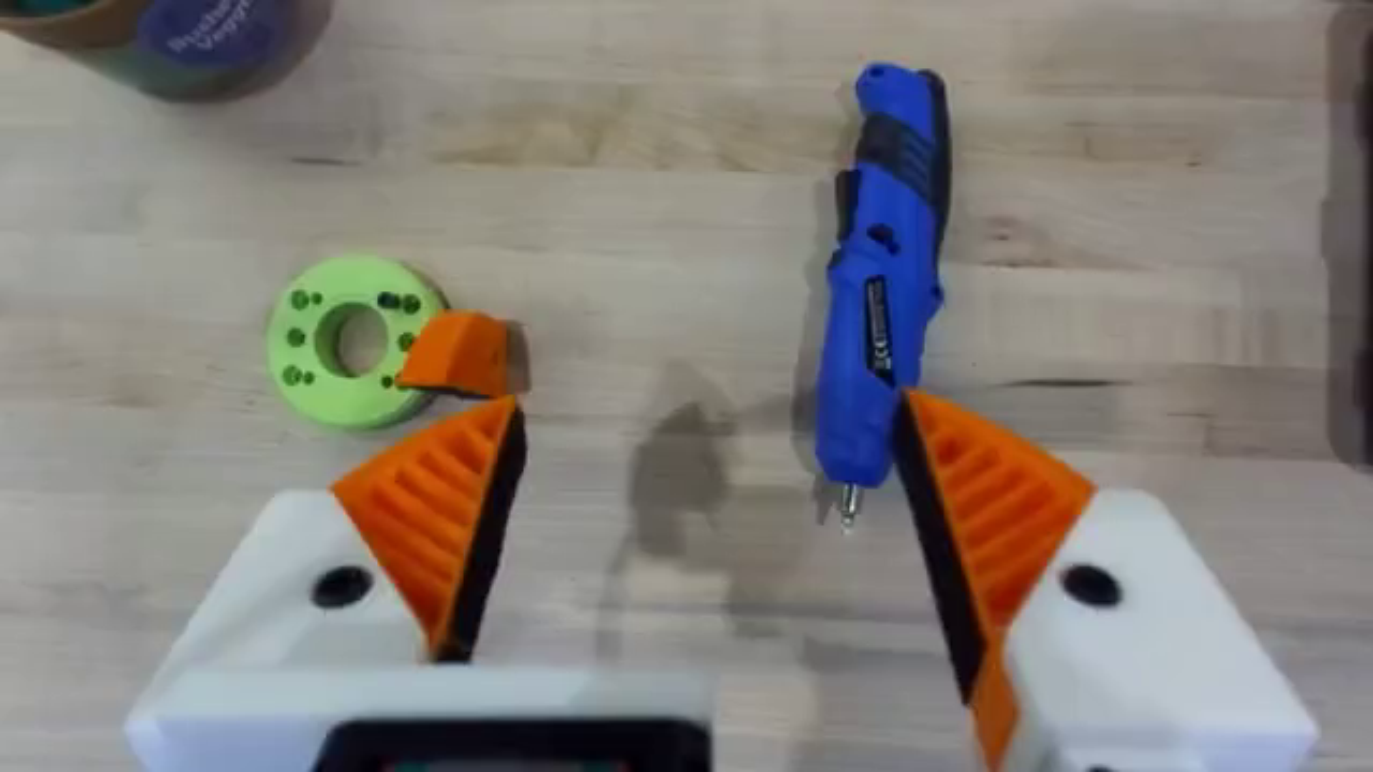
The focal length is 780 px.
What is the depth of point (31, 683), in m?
0.404
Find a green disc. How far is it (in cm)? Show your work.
Pixel: (355, 286)
Opposite edges: (334, 426), (368, 258)
Apparent size = sqrt((368 - 334)^2 + (426 - 258)^2) = 171 px
True size ≈ 8.6 cm
Distance = focal length * true size / apparent size = 780 * 8.6 / 171 = 39.2 cm
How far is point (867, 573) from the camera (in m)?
0.388
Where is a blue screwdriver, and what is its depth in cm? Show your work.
Pixel: (893, 185)
Opposite edges: (865, 487), (904, 68)
Apparent size = sqrt((904 - 865)^2 + (487 - 68)^2) = 421 px
True size ≈ 20.0 cm
Distance = focal length * true size / apparent size = 780 * 20.0 / 421 = 37.1 cm
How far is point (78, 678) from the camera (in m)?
0.403
